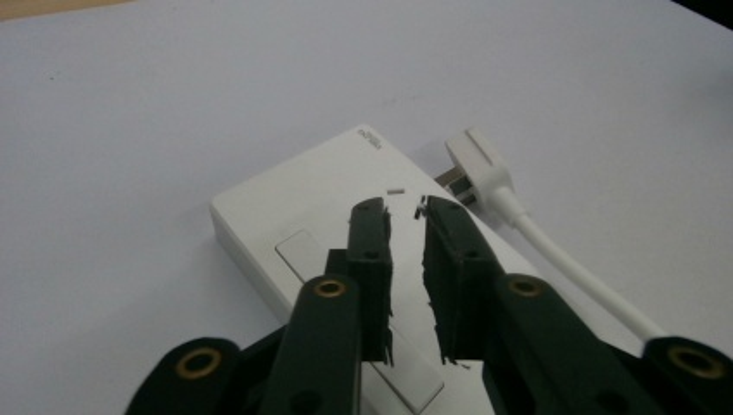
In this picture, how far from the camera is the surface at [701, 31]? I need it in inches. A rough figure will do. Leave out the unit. 15
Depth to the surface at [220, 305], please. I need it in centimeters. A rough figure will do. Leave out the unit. 15
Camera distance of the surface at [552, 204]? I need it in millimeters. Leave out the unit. 206
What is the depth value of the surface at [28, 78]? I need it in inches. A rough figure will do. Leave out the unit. 8
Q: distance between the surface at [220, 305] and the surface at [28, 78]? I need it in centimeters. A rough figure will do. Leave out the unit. 18
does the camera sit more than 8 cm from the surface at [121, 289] Yes.
